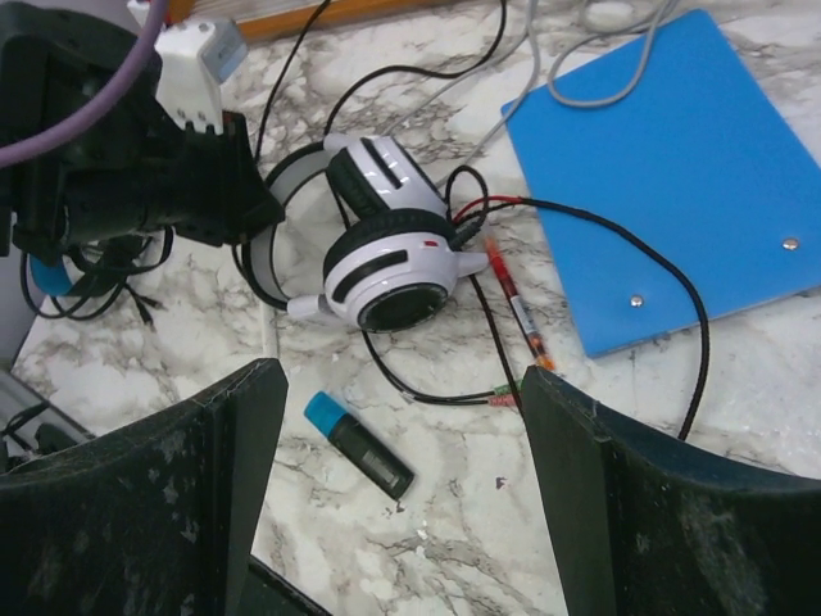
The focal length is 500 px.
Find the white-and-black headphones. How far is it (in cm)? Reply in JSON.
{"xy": [391, 270], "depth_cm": 32.3}
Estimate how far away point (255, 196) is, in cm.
41.1
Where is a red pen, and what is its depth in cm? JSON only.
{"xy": [531, 334], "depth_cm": 35.3}
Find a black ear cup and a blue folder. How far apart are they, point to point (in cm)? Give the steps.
Black ear cup: pixel (391, 223), depth ≈ 32.5 cm
Blue folder: pixel (694, 163), depth ≈ 32.8 cm
Gap in the image plane ≈ 20.3 cm
Depth gap = 32.8 - 32.5 = 0.3 cm
Straight-line distance = sqrt(gap in the image plane^2 + depth gap^2) = sqrt(20.3^2 + 0.3^2) = 20.3 cm
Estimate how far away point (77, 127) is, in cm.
23.9
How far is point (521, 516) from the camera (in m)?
0.331
